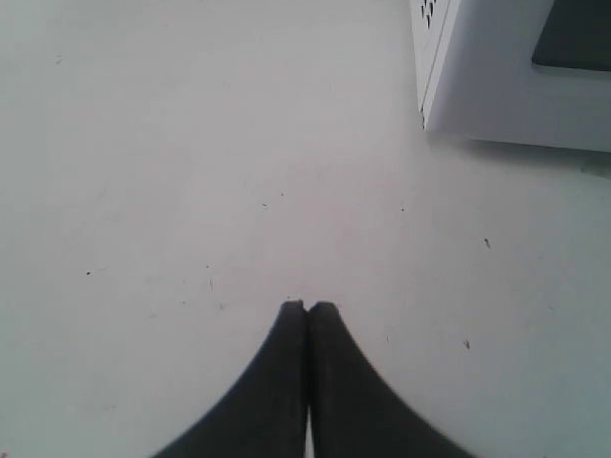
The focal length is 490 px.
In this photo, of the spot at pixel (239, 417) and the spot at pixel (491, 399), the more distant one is the spot at pixel (491, 399).
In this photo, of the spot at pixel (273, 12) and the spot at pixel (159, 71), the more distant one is the spot at pixel (273, 12).
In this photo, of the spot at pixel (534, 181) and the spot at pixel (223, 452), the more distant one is the spot at pixel (534, 181).
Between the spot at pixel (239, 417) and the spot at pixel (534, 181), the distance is 31 centimeters.
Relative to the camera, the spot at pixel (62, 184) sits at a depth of 31 centimeters.
